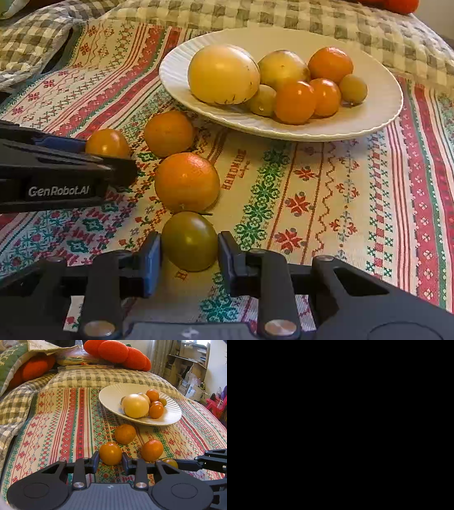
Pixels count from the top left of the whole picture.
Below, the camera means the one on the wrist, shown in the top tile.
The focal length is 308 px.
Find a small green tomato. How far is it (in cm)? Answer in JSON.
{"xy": [190, 241], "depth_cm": 13.7}
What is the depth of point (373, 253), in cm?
15.6
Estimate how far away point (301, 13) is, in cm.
33.3
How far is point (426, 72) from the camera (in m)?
0.274
